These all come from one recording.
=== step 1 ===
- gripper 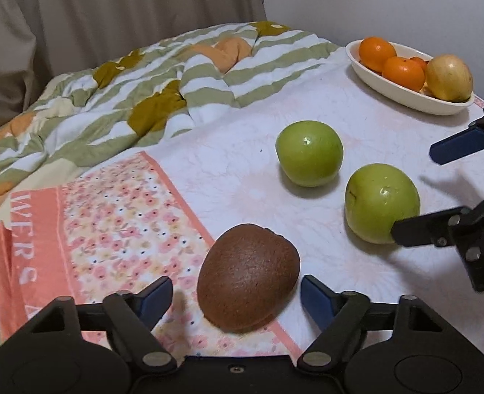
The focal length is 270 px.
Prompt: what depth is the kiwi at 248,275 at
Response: approx. 13.8 cm

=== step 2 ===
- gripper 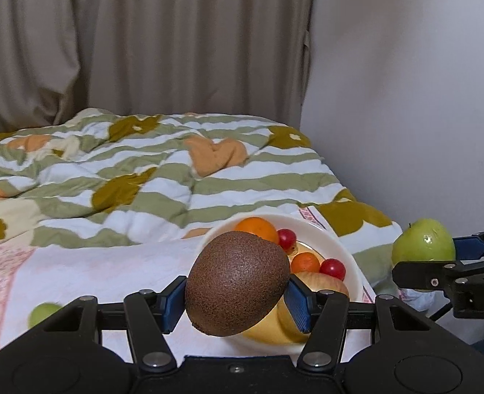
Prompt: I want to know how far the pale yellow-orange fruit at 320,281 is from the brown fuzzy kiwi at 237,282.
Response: approx. 14.7 cm

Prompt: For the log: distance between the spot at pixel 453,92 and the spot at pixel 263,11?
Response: approx. 98.0 cm

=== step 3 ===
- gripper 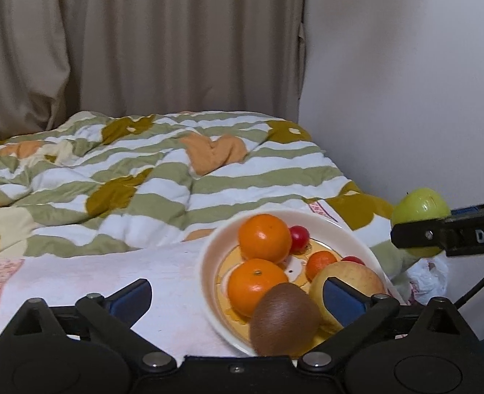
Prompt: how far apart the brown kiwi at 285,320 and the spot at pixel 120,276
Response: approx. 19.5 cm

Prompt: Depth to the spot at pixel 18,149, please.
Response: approx. 76.1 cm

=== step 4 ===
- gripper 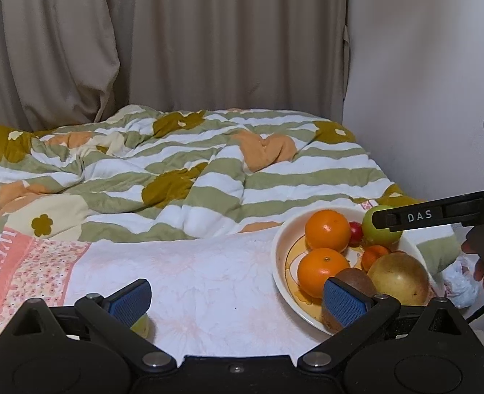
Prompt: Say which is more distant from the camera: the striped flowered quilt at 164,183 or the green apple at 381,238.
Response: the striped flowered quilt

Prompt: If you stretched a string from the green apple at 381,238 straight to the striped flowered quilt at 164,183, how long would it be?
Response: approx. 59.0 cm

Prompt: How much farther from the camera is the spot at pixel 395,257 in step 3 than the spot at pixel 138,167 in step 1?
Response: 22.6 cm

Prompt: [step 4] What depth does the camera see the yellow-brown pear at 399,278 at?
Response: approx. 22.5 cm

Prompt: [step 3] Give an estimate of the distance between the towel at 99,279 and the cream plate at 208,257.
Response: approx. 13.2 cm

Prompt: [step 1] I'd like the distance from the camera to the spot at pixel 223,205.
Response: approx. 21.3 cm

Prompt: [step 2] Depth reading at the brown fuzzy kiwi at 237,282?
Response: approx. 12.4 cm

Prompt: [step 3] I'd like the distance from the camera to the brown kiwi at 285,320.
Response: approx. 18.4 cm

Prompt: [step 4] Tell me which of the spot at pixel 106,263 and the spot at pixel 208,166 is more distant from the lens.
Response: the spot at pixel 208,166

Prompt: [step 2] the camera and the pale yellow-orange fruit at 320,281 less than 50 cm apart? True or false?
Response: true

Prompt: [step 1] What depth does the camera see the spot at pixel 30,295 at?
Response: approx. 16.6 cm

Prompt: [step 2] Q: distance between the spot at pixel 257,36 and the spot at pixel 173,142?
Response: approx. 74.5 cm

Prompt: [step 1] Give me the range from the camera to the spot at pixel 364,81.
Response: approx. 30.7 cm

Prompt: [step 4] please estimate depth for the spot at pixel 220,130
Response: approx. 104.2 cm

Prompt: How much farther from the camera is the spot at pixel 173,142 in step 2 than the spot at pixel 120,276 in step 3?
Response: 68.2 cm

